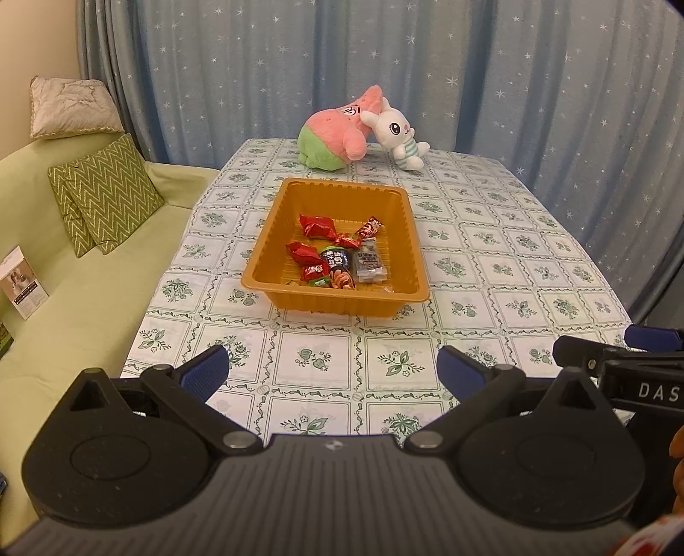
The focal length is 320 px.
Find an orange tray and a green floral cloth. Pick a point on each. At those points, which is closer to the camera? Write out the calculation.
Orange tray: pixel (347, 203), depth ≈ 53.8 cm
Green floral cloth: pixel (511, 282), depth ≈ 45.4 cm
Compare the depths: 45.4 < 53.8
Closer to the camera: green floral cloth
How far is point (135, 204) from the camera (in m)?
1.048
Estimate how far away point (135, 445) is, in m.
0.051
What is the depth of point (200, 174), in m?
1.091
